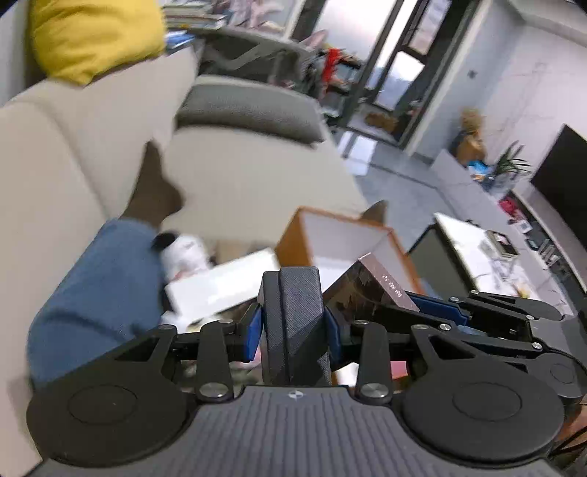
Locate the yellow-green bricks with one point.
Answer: No yellow-green bricks in view, so I can't say.
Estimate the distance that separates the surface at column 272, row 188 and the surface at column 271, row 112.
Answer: about 36.2cm
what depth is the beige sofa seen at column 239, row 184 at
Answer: about 64.5cm
